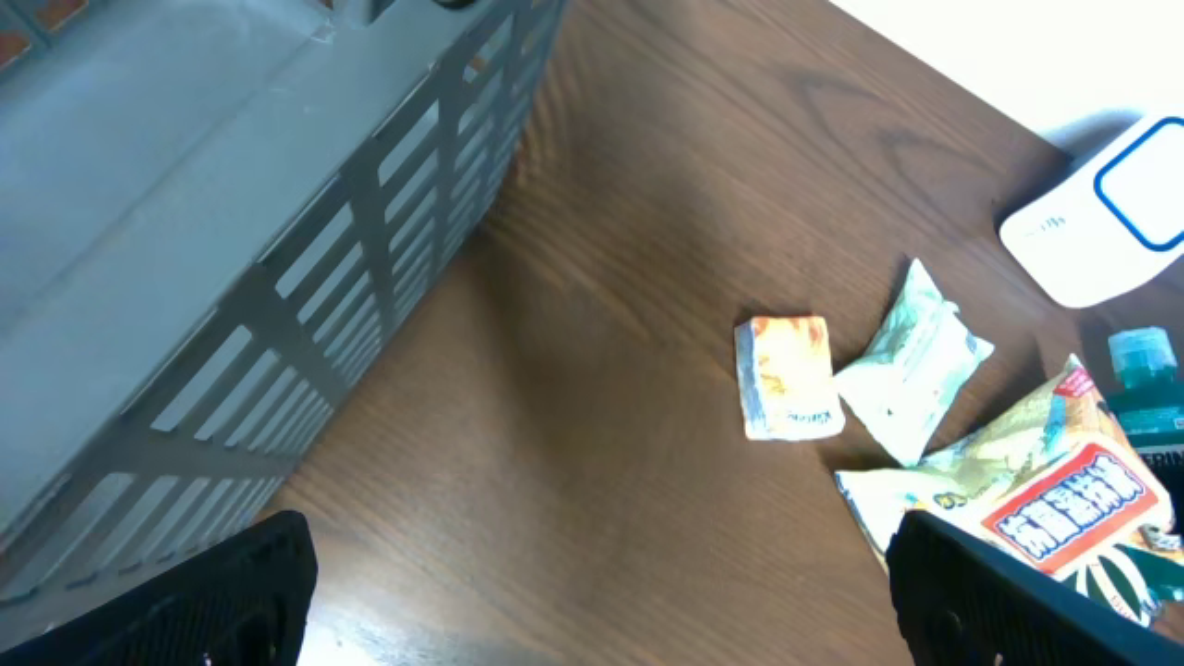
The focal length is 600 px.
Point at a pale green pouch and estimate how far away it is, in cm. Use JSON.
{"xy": [901, 382], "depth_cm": 37.2}
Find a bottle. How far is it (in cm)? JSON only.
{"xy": [1149, 406], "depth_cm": 39.9}
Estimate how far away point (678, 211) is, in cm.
41.0
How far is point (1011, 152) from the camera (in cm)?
49.8
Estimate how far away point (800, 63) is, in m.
0.47
